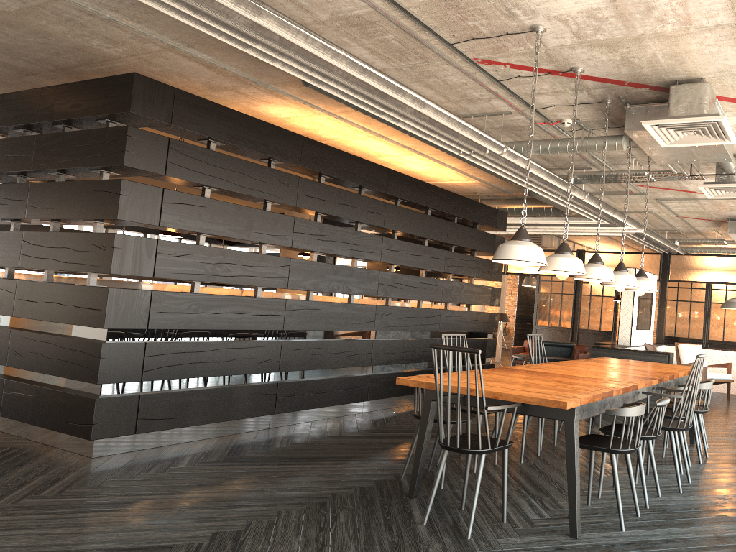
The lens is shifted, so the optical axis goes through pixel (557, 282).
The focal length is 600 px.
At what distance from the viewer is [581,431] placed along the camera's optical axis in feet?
21.3

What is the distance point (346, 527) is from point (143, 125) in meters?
3.51

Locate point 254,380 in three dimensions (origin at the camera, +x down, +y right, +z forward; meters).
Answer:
(0.88, -2.71, 5.35)

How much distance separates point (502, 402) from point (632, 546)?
3.60 ft

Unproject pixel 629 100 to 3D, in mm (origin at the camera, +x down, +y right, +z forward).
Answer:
(-1539, 601, 5061)

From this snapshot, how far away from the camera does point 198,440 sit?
488cm

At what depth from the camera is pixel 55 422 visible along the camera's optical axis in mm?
4318

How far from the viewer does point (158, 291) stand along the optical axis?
449cm

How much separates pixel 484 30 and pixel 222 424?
12.7ft

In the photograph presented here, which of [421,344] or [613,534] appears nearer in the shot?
[613,534]

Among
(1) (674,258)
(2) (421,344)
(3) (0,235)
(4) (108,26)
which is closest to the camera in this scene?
(4) (108,26)

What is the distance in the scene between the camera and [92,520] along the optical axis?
3117mm

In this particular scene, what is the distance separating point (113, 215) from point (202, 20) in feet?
5.88

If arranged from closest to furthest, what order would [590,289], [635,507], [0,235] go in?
[635,507] < [0,235] < [590,289]

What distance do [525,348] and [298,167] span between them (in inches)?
321

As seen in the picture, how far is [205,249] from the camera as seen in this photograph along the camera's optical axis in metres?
4.81

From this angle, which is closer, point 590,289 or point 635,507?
point 635,507

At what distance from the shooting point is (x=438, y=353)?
776cm

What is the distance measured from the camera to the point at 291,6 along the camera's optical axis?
3.86 meters

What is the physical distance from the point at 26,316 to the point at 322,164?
2.60 metres

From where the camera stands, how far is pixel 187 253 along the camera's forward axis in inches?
184

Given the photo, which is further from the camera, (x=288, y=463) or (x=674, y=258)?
(x=674, y=258)

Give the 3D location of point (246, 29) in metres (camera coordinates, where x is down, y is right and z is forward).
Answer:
(-1.41, -1.75, 3.34)
